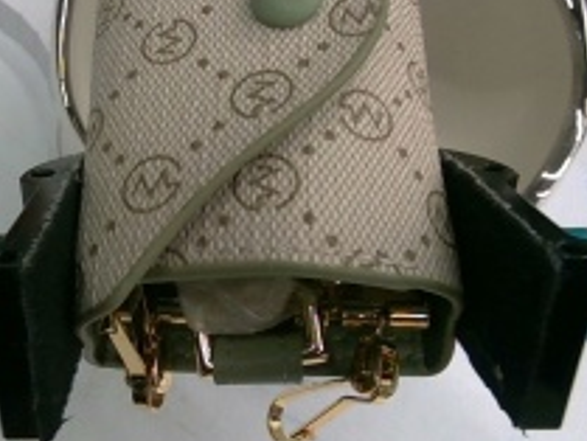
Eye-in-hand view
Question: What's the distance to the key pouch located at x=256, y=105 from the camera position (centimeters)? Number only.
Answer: 8.9

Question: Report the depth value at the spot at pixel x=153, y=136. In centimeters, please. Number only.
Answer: 8.9

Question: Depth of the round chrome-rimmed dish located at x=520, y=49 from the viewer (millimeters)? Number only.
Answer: 156

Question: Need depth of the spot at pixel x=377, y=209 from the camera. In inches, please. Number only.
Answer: 3.5

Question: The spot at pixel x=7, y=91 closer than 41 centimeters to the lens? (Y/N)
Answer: Y

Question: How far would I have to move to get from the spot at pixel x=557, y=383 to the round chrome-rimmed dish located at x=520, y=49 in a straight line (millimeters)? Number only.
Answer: 96

